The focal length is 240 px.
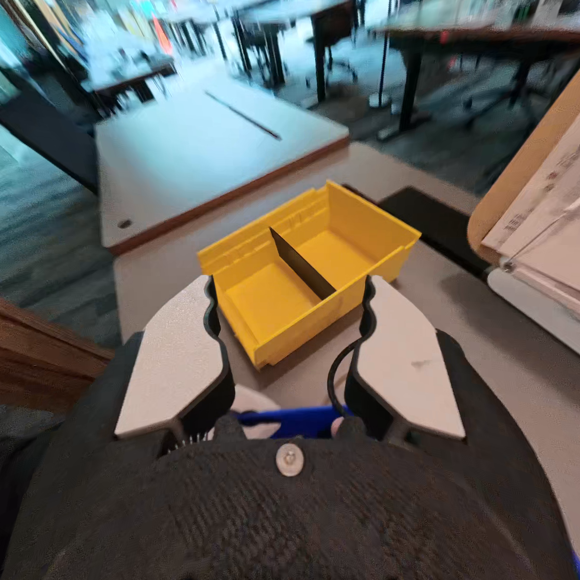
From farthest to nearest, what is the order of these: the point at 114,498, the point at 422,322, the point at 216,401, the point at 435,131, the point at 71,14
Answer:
1. the point at 71,14
2. the point at 435,131
3. the point at 422,322
4. the point at 216,401
5. the point at 114,498

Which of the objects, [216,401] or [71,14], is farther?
[71,14]

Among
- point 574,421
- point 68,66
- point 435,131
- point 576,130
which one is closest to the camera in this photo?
point 576,130

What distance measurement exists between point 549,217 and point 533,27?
57.26 inches

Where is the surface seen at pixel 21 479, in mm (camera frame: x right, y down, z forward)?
(-316, 224, 287)

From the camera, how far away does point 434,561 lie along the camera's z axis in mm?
38

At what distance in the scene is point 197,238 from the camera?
60.2 centimetres

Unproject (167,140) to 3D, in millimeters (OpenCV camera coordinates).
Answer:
(-489, -597, 972)

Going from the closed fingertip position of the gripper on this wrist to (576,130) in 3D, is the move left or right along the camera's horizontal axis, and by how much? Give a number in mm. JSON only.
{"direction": "right", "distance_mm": 281}

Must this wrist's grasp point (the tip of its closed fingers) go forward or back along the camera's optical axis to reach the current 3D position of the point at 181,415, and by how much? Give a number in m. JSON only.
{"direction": "back", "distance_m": 0.083}

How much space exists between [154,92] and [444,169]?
10.026ft

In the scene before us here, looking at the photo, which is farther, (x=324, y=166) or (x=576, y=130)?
(x=324, y=166)

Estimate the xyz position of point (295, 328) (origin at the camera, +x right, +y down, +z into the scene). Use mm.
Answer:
(7, 50, 316)

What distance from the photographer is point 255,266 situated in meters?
0.483

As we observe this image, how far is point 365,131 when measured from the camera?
229.6 cm

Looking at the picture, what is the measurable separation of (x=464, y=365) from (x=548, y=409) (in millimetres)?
350

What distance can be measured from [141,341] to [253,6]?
4.675m

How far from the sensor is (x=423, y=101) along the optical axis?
2390 mm

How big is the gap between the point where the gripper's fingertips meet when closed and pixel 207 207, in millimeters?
598

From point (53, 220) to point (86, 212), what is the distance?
365 mm

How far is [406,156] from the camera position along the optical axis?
1926mm

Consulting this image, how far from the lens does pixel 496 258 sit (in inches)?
12.21

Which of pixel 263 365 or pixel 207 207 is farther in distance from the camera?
pixel 207 207

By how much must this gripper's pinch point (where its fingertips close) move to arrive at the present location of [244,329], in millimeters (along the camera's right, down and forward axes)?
(-72, 71, 242)

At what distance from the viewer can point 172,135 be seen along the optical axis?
3.269ft

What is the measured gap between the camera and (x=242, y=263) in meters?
0.463

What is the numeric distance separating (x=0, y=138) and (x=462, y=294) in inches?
230.78
